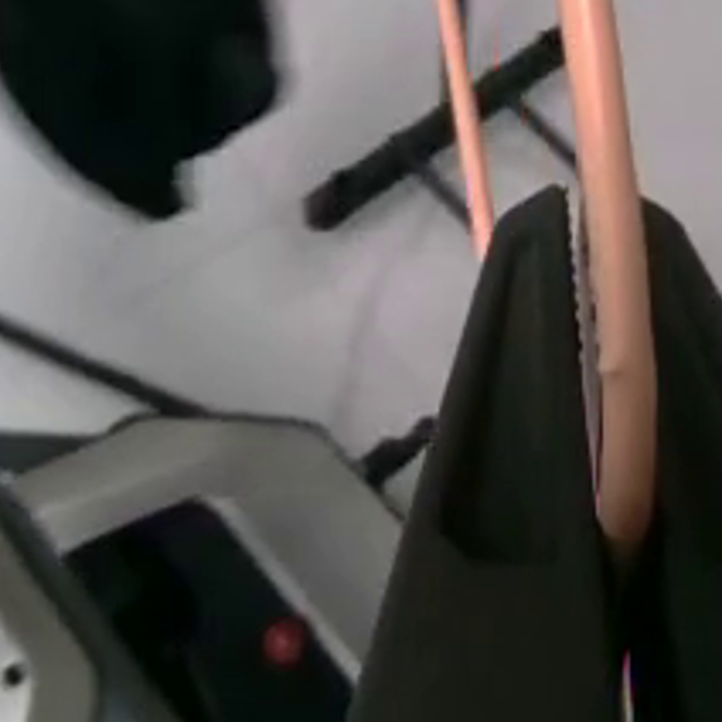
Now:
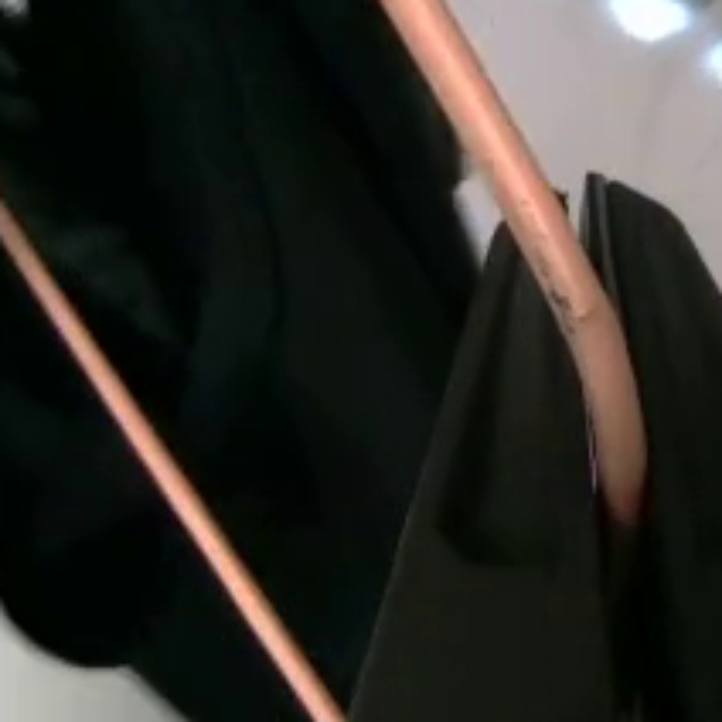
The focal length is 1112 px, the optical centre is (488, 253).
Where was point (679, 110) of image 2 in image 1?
out of view
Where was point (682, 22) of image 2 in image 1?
out of view
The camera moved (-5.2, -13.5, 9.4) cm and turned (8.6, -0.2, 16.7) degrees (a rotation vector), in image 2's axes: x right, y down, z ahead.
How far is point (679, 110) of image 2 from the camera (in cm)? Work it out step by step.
In image 1: out of view, so can't triangulate
Depth: about 145.9 cm
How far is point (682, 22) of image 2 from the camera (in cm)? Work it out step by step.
In image 1: out of view, so can't triangulate
Depth: about 153.8 cm
